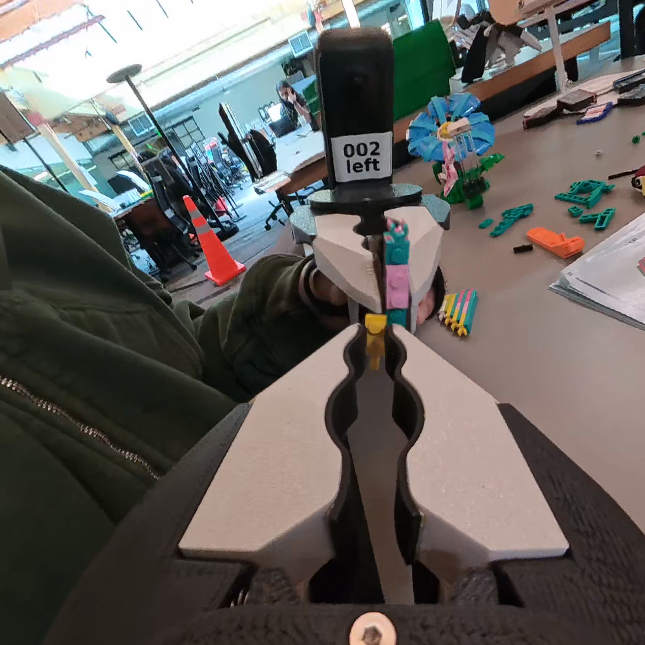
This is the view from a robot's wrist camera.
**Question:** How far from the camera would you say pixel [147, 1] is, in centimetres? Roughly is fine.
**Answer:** 555 centimetres

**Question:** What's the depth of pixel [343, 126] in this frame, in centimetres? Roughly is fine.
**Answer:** 26 centimetres

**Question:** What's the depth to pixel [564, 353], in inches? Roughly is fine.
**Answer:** 9 inches

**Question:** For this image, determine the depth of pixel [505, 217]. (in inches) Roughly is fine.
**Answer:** 16 inches

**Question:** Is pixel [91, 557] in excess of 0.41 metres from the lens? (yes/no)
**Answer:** no

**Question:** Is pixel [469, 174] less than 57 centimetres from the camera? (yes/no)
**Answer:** yes

